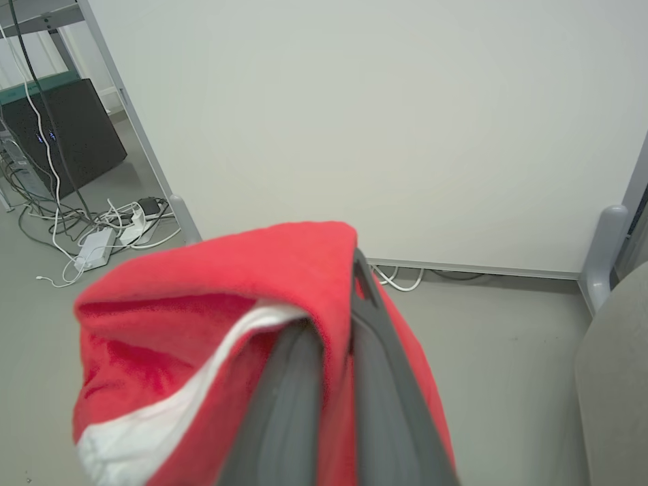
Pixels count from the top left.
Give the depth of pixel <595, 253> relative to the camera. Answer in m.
0.602 m

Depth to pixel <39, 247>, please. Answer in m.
1.277 m

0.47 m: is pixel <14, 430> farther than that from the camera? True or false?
true

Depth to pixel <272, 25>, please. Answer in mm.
546 mm

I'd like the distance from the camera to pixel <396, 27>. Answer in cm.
49.1 cm

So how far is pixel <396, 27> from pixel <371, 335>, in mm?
554 mm

